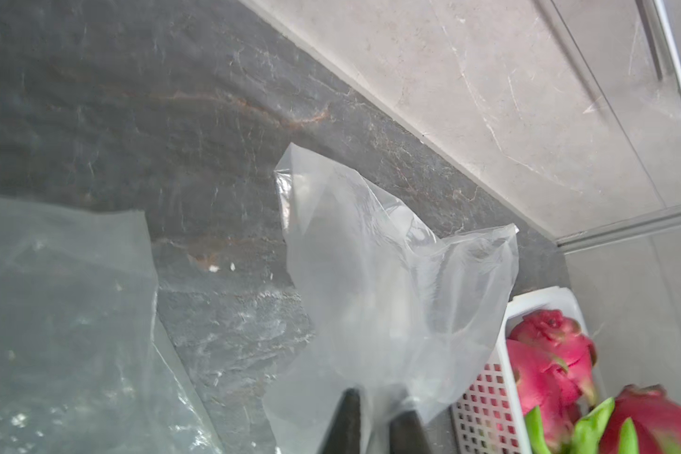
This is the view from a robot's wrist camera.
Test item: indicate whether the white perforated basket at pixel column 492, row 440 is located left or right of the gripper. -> Right, I think.
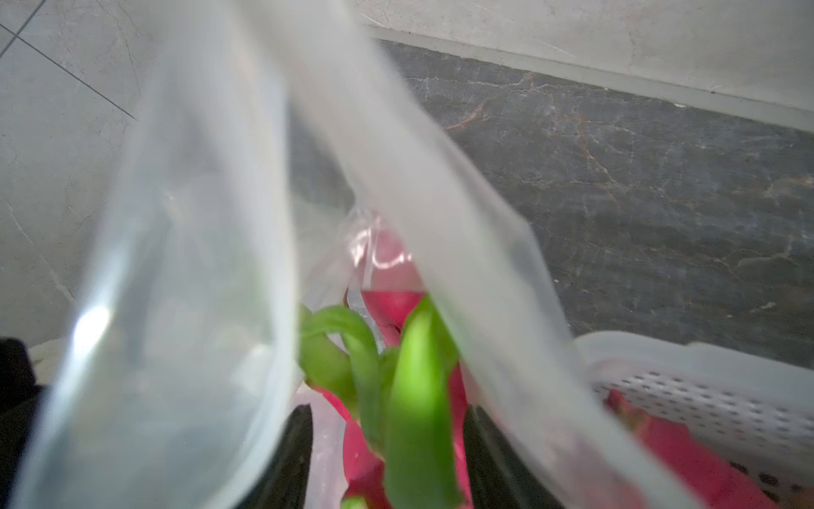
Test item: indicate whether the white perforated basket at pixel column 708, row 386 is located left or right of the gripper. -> Right, I think.
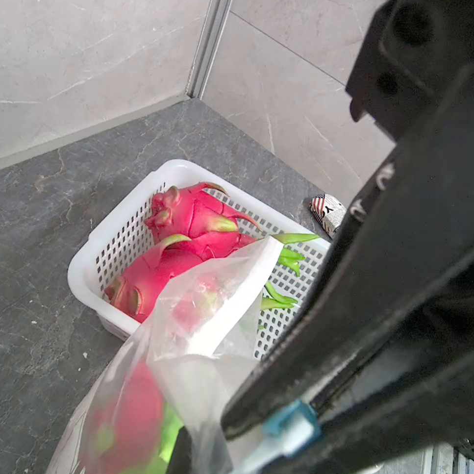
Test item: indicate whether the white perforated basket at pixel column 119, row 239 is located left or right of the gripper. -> Left, I think.
